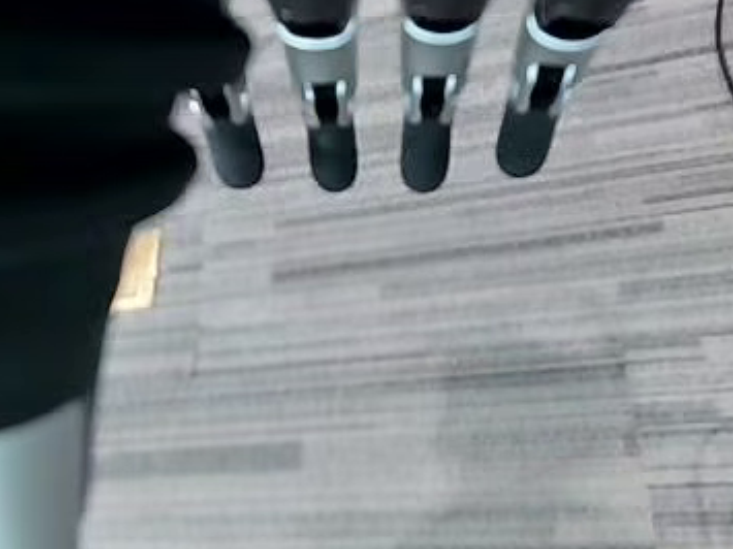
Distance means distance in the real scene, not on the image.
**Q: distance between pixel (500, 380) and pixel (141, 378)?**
~17.3 in

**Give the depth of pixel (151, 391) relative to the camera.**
~31.5 in

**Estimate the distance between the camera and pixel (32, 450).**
~3.2 in

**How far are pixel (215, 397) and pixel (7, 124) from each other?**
~28.8 in

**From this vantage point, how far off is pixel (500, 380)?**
~26.6 in

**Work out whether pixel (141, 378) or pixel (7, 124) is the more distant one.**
pixel (141, 378)

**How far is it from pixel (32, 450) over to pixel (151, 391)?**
~29.9 in

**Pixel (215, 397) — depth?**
~30.2 in

